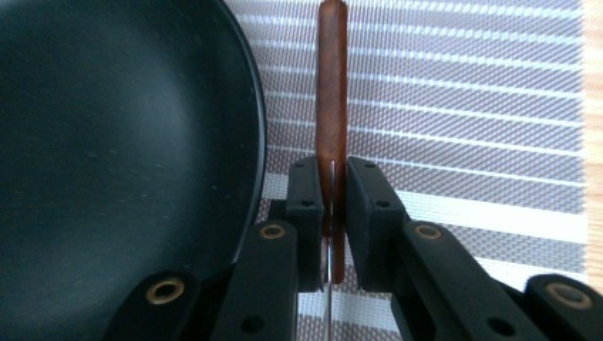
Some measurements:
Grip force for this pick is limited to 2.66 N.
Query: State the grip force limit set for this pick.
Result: The grip force limit is 2.66 N.
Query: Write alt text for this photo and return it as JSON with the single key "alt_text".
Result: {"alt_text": "A black gripper around a slim brown wooden handle, above a grey and white striped placemat with a round dark dish to the left."}
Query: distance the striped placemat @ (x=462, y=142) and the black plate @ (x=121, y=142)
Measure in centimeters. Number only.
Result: 16.0
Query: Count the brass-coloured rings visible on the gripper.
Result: There are four brass-coloured rings on the gripper.
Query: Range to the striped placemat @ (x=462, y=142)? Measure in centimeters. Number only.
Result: 13.8
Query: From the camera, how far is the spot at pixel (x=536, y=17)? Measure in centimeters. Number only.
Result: 14.5
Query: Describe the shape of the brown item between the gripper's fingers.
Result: It is long, thin and straight with a rounded end.
